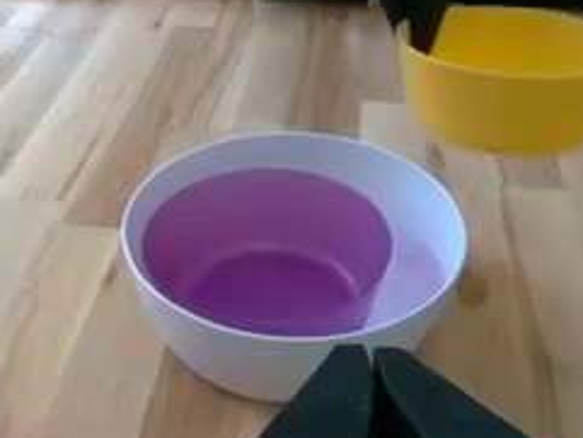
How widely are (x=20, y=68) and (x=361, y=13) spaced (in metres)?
0.312

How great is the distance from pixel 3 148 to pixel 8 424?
0.247 m

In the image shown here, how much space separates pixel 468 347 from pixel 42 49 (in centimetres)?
45.7

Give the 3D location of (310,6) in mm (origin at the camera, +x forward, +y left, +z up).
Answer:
(760, -19, 203)

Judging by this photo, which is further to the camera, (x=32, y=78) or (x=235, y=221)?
(x=32, y=78)

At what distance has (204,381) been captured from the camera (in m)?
0.377

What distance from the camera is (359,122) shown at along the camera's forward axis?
58.0 centimetres

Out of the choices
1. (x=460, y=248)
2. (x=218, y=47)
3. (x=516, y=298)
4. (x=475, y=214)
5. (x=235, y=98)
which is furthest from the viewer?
(x=218, y=47)

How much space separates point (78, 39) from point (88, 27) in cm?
2.5

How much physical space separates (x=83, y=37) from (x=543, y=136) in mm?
450

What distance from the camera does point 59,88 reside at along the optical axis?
61.9 centimetres

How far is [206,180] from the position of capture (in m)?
0.428

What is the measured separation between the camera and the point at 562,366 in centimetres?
38.9

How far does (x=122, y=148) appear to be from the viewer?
547 millimetres

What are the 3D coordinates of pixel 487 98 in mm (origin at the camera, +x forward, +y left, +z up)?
(382, -95, 58)

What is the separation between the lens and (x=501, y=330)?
40.9 centimetres

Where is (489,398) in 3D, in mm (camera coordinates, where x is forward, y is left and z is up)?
(372, -95, -86)

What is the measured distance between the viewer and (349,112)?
0.593 m

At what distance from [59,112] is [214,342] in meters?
0.317

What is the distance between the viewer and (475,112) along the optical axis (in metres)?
0.390

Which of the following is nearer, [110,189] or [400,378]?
[400,378]

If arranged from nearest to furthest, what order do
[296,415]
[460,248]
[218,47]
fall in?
[296,415]
[460,248]
[218,47]
